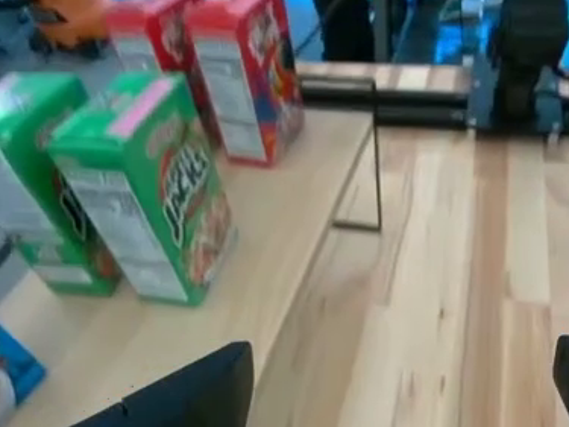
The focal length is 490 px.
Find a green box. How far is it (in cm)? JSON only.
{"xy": [128, 149], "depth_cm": 23.1}
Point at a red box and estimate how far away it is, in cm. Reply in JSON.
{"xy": [235, 26], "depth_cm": 31.6}
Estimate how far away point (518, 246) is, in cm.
53.8
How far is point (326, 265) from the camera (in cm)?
54.0
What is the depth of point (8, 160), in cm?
24.4
